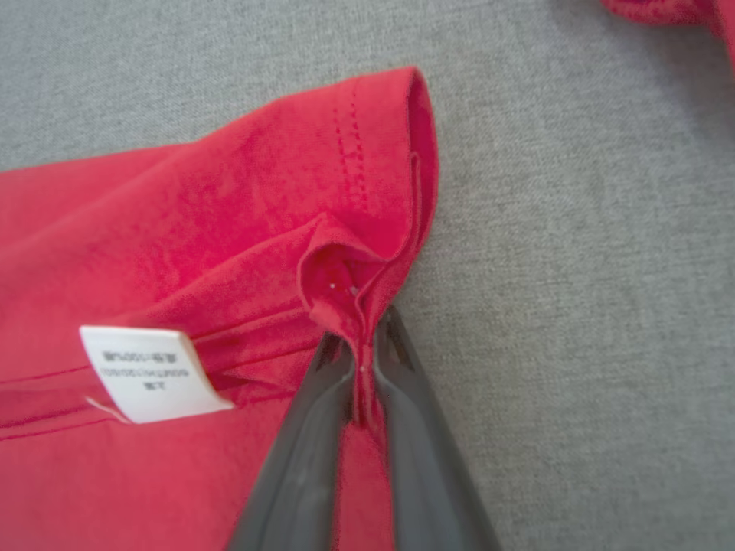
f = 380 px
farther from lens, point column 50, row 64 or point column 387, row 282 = Point column 50, row 64.
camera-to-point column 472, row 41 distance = 108 mm.
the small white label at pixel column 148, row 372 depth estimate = 90 mm.
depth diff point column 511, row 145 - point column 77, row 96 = -41 mm.
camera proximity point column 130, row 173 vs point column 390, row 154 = Point column 390, row 154.
